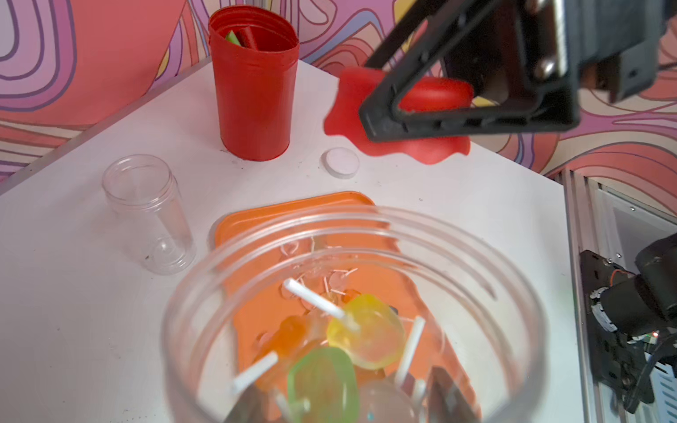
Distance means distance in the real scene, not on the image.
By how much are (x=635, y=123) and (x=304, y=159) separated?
1.900 ft

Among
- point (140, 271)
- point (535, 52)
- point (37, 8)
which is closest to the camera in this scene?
point (535, 52)

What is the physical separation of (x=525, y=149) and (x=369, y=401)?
1.900 feet

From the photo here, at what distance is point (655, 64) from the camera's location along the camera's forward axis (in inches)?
4.62

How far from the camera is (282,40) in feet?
1.342

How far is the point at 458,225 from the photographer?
463 millimetres

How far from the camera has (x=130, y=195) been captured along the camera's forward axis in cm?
24.5

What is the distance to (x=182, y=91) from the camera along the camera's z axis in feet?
1.664

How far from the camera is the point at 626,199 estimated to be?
60.5 cm

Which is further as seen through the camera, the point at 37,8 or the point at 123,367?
the point at 37,8

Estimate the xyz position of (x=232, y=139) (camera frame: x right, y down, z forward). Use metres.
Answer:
(-0.153, -0.096, 0.431)

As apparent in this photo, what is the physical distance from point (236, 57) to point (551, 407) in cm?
51.4

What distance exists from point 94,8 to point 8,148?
19.9 cm

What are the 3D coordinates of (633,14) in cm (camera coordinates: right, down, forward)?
(10.4, -6.5, 11.0)

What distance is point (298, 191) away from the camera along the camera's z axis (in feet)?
1.427

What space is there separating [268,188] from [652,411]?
1.776 ft

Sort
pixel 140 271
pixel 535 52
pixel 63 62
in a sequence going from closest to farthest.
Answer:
pixel 535 52, pixel 140 271, pixel 63 62

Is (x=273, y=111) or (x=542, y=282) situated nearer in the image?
(x=273, y=111)

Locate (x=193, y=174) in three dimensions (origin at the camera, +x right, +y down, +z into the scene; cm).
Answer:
(-20.1, -4.7, 41.1)

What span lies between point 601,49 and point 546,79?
1.9cm

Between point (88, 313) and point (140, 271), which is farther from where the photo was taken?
point (140, 271)

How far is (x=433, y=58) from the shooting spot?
0.124 meters

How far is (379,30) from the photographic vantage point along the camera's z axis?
2.016 ft
